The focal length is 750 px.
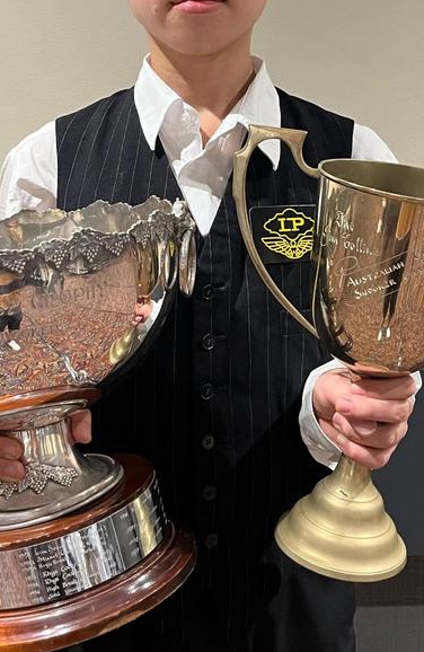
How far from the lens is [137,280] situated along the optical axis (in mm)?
516

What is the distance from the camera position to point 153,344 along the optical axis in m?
0.64

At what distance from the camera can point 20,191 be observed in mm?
746

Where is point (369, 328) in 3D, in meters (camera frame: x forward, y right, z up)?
(0.54, 0.11, 0.00)

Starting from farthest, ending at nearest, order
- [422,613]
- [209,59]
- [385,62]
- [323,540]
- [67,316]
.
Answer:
1. [422,613]
2. [385,62]
3. [209,59]
4. [323,540]
5. [67,316]

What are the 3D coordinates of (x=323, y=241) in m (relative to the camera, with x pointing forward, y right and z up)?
(0.54, 0.08, 0.06)

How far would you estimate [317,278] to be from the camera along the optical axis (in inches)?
22.1

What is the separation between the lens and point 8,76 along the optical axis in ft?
3.22

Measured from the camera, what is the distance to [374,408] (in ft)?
1.90

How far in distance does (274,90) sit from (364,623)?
835mm

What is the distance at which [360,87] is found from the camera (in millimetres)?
984

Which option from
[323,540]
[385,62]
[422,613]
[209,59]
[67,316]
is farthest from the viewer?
[422,613]

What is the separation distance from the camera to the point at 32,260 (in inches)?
18.0

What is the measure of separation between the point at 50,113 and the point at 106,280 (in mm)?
585

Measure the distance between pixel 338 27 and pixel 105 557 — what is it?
2.40ft

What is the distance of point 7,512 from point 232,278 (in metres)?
0.27

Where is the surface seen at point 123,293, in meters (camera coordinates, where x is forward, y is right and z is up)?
(0.51, -0.06, 0.02)

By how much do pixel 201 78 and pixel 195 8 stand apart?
89 mm

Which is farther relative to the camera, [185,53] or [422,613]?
[422,613]

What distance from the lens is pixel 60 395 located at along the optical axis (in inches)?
21.3

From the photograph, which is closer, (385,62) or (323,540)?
(323,540)

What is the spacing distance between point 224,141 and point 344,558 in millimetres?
374

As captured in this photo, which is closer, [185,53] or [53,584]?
[53,584]
